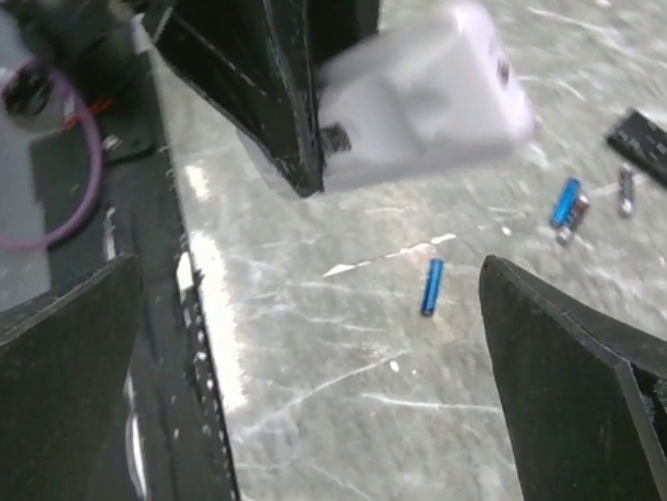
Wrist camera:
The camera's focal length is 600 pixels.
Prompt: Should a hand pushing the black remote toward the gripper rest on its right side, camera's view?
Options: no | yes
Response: yes

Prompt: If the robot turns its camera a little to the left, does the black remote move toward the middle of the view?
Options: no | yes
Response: no

